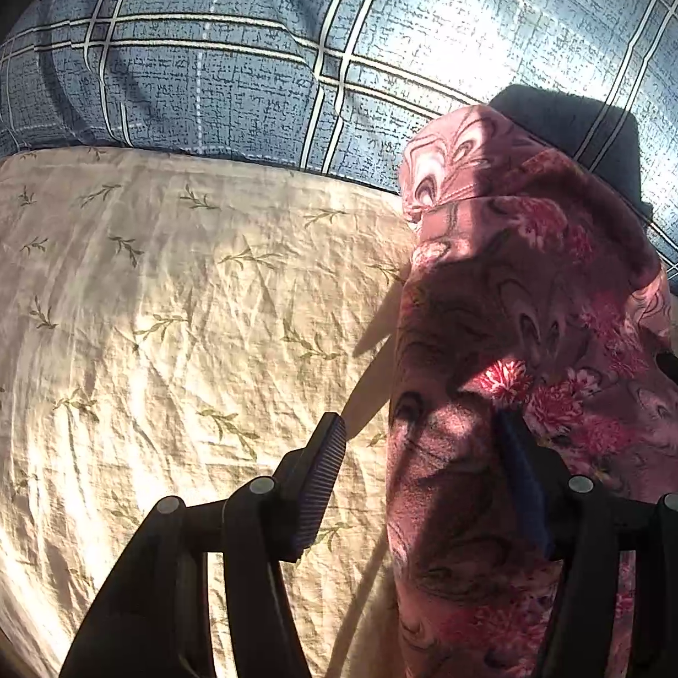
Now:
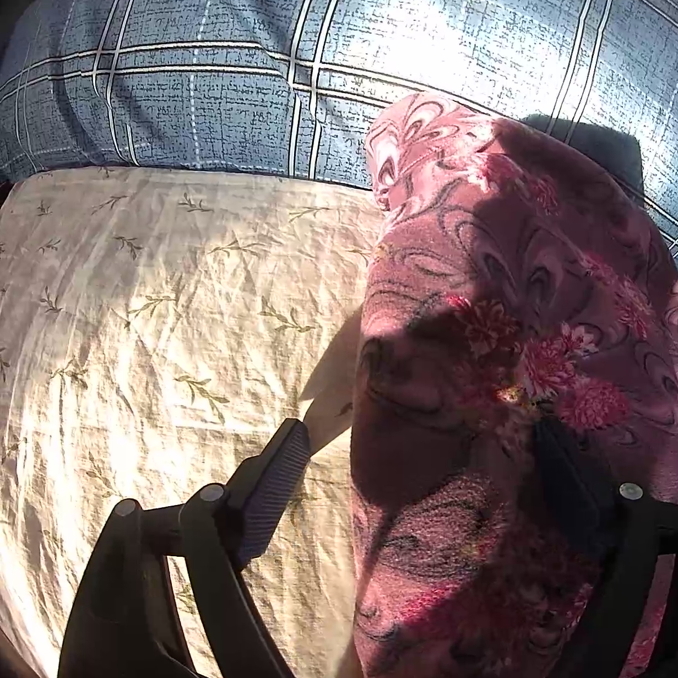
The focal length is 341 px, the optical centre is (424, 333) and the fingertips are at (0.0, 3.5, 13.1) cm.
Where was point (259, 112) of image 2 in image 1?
[275, 101]
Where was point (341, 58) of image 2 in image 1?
[376, 53]
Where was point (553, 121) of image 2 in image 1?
[583, 147]
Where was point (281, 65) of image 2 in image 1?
[308, 53]
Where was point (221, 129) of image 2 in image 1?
[230, 114]
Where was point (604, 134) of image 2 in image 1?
[629, 164]
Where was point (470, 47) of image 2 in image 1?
[517, 61]
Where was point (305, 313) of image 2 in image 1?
[330, 339]
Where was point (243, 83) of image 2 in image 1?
[259, 67]
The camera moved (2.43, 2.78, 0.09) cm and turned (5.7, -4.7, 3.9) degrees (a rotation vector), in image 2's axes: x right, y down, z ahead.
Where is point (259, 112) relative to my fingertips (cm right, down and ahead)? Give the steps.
Match in image 1: (275, 101)
Lens distortion: too large to triangulate
Depth ≈ 16.5 cm
Right of the camera ≈ -10.6 cm
Down from the camera ≈ -14.2 cm
Offset = (right, down, depth) - fingertips = (-10.6, -14.2, 16.5) - (0.0, 3.5, 13.1) = (-10.6, -17.7, 3.4) cm
Between the fingers? no
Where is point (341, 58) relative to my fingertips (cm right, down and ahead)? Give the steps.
Match in image 1: (376, 53)
Lens distortion: too large to triangulate
Depth ≈ 14.9 cm
Right of the camera ≈ -4.9 cm
Down from the camera ≈ -16.4 cm
Offset = (right, down, depth) - fingertips = (-4.9, -16.4, 14.9) - (0.0, 3.5, 13.1) = (-4.9, -19.9, 1.8) cm
Between the fingers? no
